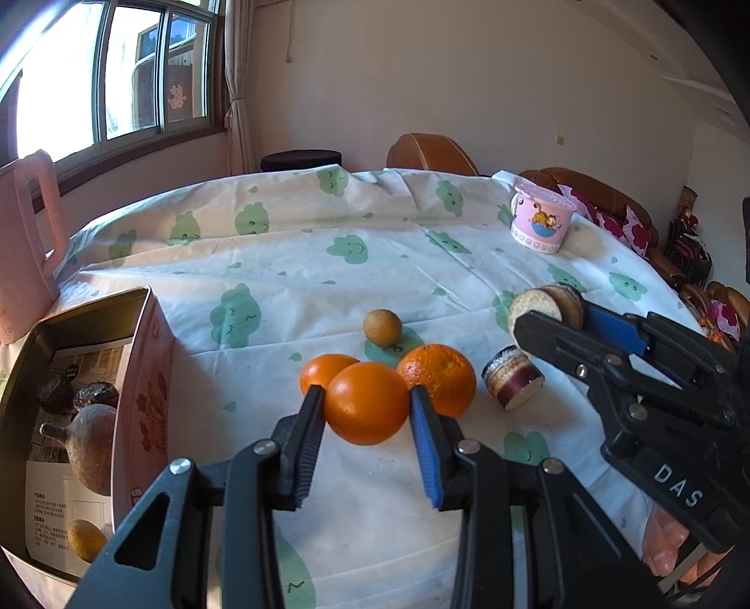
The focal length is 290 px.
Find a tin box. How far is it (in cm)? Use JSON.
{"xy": [141, 375], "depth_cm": 11.9}
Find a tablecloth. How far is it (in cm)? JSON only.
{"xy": [291, 263], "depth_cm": 27.7}
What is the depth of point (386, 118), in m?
1.908
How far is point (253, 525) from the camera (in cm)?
4.7
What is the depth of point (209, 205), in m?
0.305
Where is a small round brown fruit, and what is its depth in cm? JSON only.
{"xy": [382, 327], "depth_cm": 18.8}
